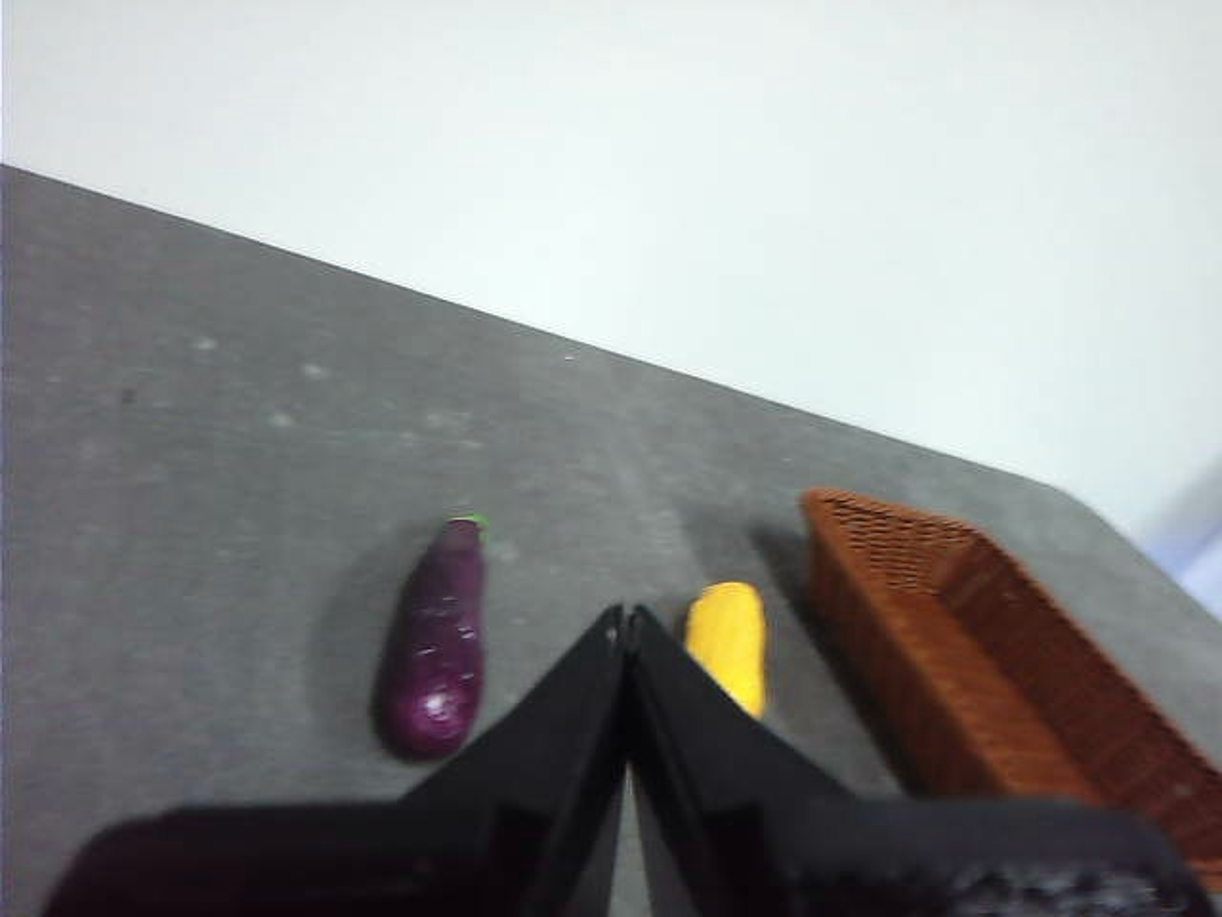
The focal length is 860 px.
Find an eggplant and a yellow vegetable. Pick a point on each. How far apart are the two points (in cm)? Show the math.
Eggplant: pixel (430, 679), depth ≈ 33.2 cm
Yellow vegetable: pixel (722, 639), depth ≈ 43.6 cm
Difference across the image ≈ 12.4 cm
Depth difference = 43.6 − 33.2 = 10.4 cm
Total distance = √(difference across the image² + depth difference²) = √(12.4² + 10.4²) = 16.2 cm
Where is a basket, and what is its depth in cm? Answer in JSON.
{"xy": [999, 698], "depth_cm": 57.9}
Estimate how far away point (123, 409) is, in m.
0.447
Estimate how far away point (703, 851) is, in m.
0.073
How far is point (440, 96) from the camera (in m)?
0.662
